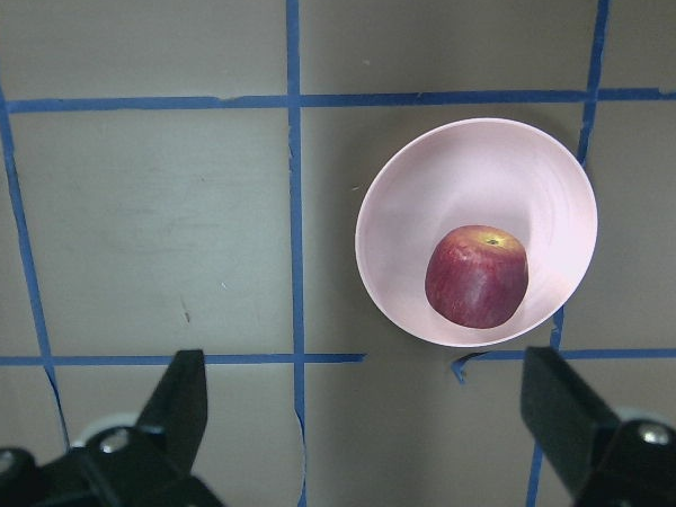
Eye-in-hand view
Would a gripper starting at the right edge of the image have more or less risk of hitting the apple than one at the left edge?

more

Say someone nudges the apple straight away from the middle of the picture. Would it slide left or right?

right

